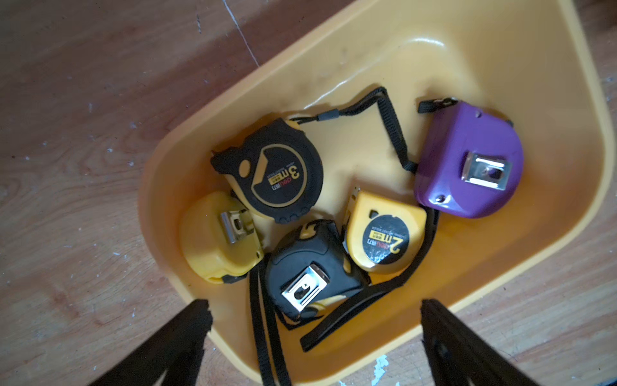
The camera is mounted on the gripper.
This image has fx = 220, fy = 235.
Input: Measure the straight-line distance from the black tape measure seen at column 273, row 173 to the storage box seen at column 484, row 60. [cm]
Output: 16.5cm.
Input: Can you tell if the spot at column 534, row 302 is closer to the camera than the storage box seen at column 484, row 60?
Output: No.
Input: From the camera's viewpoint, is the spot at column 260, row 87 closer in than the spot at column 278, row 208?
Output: Yes.
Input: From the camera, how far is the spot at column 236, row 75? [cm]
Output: 16.4cm.
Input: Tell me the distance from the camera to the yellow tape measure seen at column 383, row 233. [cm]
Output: 15.9cm.
